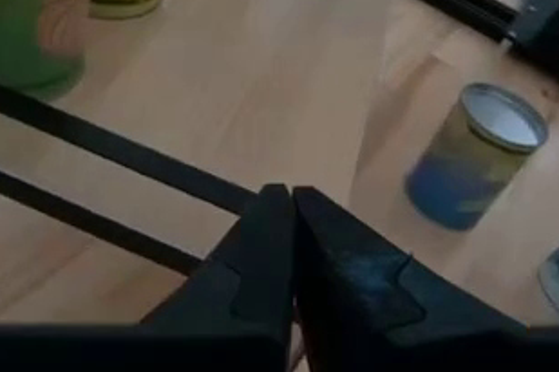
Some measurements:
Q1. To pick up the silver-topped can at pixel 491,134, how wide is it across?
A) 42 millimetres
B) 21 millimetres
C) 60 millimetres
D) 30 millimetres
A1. C

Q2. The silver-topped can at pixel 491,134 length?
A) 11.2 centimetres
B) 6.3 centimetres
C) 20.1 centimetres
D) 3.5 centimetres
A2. A

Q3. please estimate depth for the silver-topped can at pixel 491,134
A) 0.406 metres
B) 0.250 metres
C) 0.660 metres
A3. A

